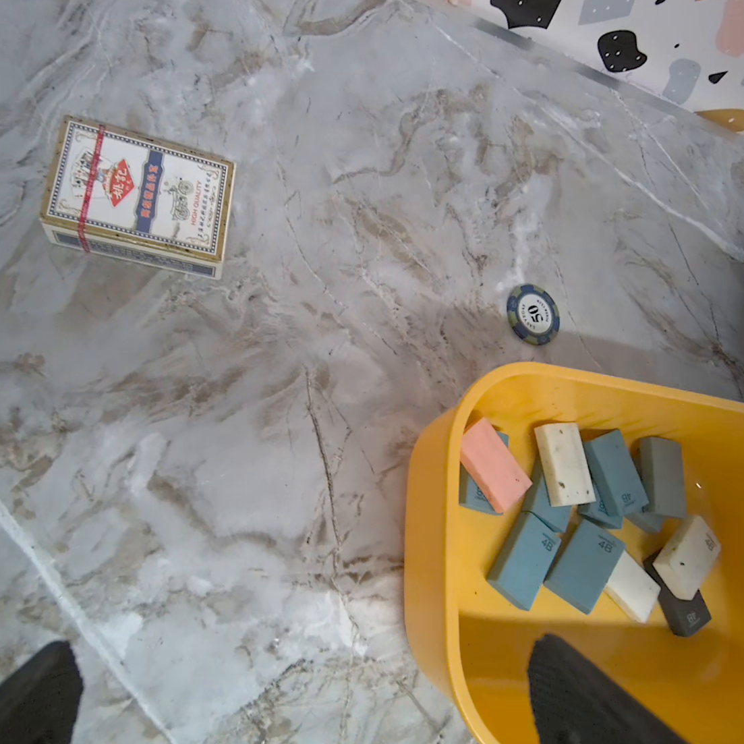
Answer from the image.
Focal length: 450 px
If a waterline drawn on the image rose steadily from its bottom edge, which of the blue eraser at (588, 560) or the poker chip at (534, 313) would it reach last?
the poker chip
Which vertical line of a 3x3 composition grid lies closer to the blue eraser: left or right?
right
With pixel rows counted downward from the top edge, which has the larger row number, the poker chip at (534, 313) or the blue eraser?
the blue eraser
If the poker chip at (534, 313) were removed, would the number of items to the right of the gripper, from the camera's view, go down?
yes
